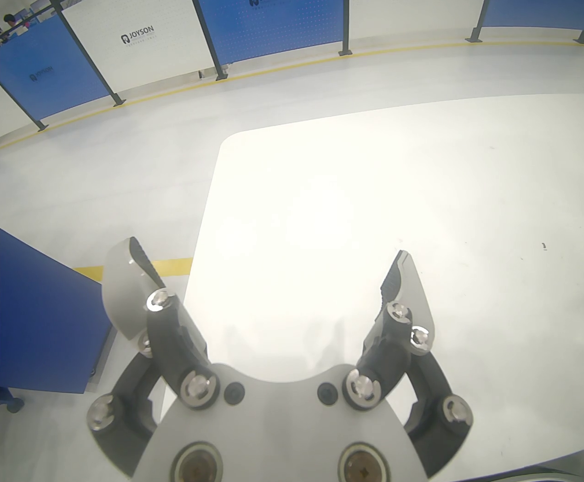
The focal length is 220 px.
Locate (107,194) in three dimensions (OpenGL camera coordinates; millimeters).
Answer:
(-1456, 368, -1631)

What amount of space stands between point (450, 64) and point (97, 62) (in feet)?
13.081

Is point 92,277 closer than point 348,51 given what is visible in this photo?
Yes

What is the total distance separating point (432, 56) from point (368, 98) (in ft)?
3.532

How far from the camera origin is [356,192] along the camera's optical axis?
0.363 metres

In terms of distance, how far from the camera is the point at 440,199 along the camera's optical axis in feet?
1.094

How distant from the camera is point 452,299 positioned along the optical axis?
248 mm

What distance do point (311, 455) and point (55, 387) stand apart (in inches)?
45.51

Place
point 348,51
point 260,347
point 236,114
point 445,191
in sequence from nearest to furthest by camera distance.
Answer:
1. point 260,347
2. point 445,191
3. point 236,114
4. point 348,51

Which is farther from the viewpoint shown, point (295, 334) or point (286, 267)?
point (286, 267)

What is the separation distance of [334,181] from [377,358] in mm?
347

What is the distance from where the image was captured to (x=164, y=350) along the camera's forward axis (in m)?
0.065

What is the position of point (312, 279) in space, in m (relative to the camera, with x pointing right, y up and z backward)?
(0.027, -0.049, -0.285)

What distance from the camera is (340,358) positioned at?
0.229 meters

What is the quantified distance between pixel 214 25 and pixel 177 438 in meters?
3.342

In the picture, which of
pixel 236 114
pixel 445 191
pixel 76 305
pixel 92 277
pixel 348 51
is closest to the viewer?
pixel 445 191

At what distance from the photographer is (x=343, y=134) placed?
0.458 meters

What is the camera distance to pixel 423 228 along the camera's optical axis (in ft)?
1.012

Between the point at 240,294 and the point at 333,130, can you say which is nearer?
the point at 240,294

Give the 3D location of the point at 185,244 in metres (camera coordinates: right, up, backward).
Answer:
(-0.609, -0.022, -1.233)

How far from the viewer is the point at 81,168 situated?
6.425 ft

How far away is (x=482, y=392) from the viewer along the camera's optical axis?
196 millimetres

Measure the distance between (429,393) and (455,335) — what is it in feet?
0.666
